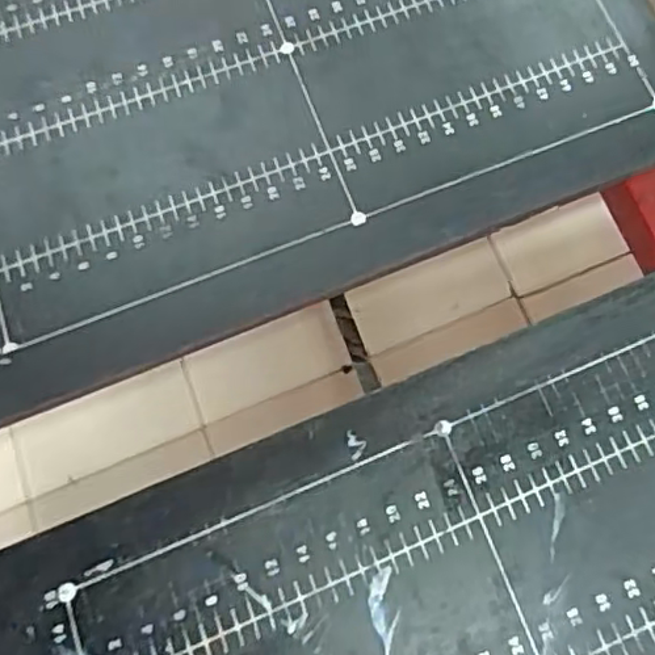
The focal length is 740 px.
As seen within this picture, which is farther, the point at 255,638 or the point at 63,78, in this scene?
the point at 63,78

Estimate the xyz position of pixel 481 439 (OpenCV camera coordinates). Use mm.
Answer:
(103, 73, 492)

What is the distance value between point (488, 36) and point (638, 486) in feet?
1.187

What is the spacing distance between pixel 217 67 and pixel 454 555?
1.332 ft

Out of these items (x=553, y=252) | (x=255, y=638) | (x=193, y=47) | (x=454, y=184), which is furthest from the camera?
(x=553, y=252)

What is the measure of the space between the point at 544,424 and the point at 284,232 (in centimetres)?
22.8

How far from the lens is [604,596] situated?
459 millimetres

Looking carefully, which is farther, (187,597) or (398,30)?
(398,30)

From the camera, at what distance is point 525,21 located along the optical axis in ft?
1.873

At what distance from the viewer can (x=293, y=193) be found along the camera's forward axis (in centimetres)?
56.1

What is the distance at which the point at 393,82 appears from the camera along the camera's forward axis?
1.856 ft

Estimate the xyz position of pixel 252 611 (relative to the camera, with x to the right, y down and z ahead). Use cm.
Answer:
(-4.1, 17.1, 49.3)

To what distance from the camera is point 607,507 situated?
0.470m

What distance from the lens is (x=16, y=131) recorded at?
2.000ft

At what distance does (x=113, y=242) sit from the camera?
1.869 ft

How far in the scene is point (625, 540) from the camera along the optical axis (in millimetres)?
464

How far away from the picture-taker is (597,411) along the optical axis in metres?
0.485

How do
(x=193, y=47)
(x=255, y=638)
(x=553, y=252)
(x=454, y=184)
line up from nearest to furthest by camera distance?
(x=255, y=638) → (x=454, y=184) → (x=193, y=47) → (x=553, y=252)

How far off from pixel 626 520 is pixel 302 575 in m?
0.207

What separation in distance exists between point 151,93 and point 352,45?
0.161 m

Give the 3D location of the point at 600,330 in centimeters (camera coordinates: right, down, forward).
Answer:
(18.9, 0.2, 49.4)

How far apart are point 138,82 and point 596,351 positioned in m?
0.408
